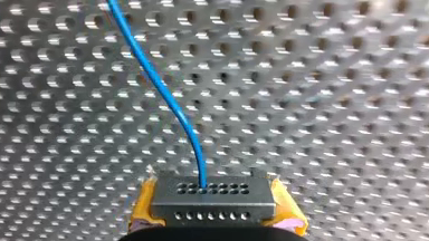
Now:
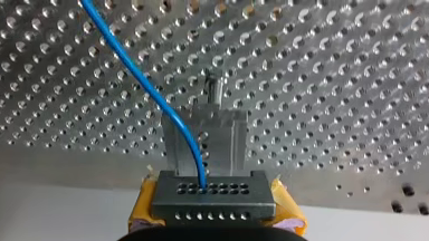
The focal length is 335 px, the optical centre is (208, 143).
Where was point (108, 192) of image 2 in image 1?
out of view
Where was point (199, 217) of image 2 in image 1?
moved
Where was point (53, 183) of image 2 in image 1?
out of view
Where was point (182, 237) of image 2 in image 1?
on the gripper
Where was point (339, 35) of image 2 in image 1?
out of view
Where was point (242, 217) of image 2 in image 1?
moved
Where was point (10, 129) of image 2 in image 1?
out of view
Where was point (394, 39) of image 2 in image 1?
out of view
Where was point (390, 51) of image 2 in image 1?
out of view
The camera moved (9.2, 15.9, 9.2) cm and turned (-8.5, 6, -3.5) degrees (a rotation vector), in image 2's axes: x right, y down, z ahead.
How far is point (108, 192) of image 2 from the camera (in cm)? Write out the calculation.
Match in image 1: out of view, so can't triangulate
Depth ≈ 41.9 cm
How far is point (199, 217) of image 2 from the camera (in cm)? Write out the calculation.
Match in image 1: it moved, so can't triangulate
Depth ≈ 12.0 cm
